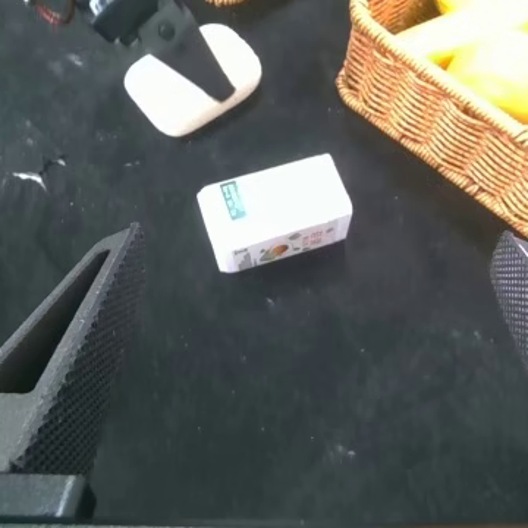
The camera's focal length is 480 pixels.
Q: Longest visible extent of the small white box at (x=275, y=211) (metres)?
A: 0.081 metres.
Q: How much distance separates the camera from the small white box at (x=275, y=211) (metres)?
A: 0.265 metres.
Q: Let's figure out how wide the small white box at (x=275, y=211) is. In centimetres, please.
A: 5.1 centimetres.
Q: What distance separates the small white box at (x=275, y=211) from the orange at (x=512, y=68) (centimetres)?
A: 15.7 centimetres.
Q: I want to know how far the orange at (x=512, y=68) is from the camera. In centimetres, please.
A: 26.7 centimetres.
